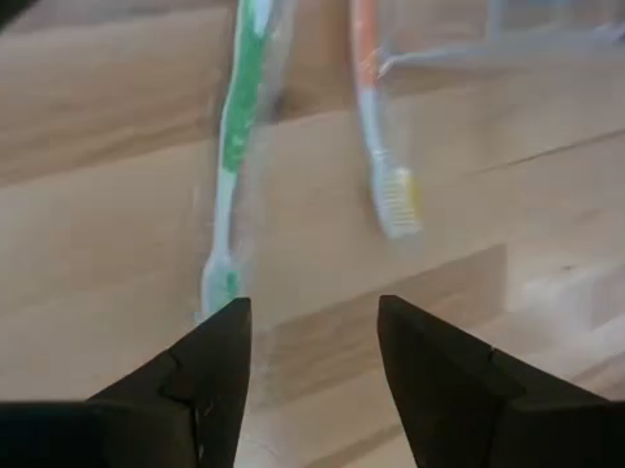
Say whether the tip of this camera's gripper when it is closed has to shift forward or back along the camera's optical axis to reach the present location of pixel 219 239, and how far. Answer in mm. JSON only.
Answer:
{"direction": "forward", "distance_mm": 62}

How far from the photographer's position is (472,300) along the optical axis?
9.67 inches

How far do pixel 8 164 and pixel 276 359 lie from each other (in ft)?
0.447

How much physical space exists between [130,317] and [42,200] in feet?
0.183

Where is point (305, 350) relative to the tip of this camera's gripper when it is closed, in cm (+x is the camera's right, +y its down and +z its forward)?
(-0.6, 3.7, 9.6)

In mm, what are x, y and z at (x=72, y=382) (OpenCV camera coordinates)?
(-97, 60, 161)

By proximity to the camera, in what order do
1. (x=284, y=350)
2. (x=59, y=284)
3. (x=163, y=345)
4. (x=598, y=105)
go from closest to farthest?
(x=59, y=284) → (x=163, y=345) → (x=284, y=350) → (x=598, y=105)

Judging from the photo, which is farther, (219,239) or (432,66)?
(432,66)

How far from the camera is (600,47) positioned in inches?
9.15

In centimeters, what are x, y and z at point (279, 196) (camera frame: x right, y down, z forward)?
(-1.4, -1.6, 17.7)

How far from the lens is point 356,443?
0.785ft

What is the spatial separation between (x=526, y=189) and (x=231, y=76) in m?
0.173

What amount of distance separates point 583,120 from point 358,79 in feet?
0.478

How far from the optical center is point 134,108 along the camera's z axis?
14.4 cm

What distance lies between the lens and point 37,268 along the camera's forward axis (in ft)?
0.474

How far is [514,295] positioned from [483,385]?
21.9 centimetres

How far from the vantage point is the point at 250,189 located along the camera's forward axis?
171 millimetres

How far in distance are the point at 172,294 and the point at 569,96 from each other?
22.6 cm

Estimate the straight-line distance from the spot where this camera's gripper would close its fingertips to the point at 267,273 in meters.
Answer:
0.078

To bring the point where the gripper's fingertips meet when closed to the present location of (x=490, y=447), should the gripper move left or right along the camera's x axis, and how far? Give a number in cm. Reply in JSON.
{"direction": "right", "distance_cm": 2.4}

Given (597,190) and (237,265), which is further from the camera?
(597,190)

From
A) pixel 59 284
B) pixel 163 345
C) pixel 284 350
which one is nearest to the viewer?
pixel 59 284

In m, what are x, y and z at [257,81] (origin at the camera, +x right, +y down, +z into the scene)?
(-0.021, -0.058, 0.160)

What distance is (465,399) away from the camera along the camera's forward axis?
2.69 inches

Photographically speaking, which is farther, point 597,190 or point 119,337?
point 597,190

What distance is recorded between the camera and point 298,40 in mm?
163

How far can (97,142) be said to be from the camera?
14.2 cm
